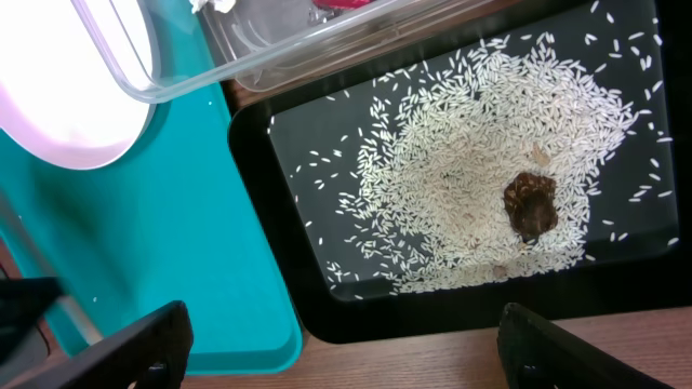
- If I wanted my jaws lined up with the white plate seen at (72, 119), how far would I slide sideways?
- 237mm left
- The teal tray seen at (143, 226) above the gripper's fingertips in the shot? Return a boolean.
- True
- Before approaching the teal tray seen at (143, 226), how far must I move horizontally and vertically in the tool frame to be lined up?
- 189mm left and 94mm down
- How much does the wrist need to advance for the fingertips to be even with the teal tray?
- 212mm
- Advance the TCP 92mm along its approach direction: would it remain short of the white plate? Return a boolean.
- True
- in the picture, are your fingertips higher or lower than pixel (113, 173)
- Lower
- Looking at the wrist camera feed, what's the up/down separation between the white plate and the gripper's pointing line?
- 4mm up
